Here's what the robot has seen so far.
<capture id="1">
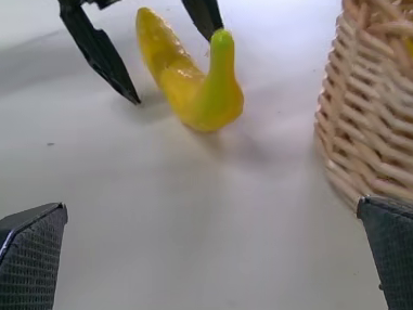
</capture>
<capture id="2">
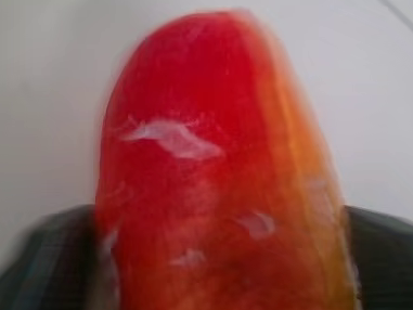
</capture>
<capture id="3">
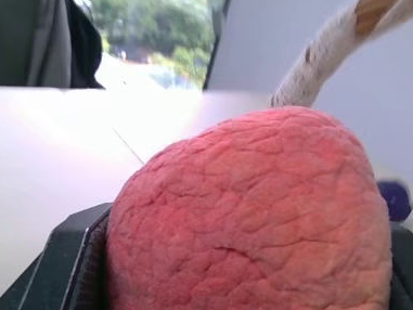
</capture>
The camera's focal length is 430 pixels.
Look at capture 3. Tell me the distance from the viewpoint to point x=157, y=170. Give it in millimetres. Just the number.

75

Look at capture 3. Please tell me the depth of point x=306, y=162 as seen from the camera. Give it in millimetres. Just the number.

71

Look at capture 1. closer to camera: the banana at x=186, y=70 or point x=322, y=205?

point x=322, y=205

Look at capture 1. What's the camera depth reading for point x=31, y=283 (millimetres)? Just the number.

74

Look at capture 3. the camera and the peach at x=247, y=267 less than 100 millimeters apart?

yes

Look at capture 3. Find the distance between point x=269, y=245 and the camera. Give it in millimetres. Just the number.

63

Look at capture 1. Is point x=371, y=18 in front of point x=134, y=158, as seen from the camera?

yes

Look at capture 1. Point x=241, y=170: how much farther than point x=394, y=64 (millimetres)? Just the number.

73

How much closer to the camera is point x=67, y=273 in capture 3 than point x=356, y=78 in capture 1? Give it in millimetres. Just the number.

136

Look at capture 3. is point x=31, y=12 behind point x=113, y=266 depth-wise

yes

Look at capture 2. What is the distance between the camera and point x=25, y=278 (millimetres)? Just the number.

63

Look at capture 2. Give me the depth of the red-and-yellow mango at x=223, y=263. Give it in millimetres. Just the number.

69

